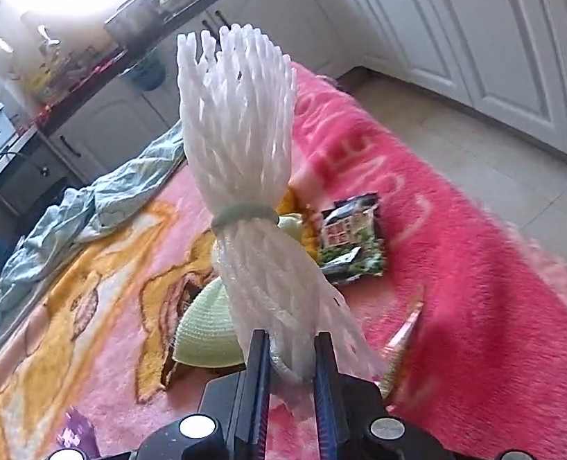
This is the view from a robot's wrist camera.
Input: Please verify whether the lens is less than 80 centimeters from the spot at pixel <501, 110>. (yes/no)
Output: no
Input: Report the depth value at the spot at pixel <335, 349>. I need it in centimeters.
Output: 11.5 centimeters
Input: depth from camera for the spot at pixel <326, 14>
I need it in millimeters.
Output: 1662 millimeters
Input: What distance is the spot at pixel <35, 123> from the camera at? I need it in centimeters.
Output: 150.5 centimeters
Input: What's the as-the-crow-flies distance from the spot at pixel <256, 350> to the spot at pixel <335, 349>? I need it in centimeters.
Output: 2.3 centimeters
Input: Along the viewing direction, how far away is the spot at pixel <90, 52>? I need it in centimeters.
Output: 191.6 centimeters
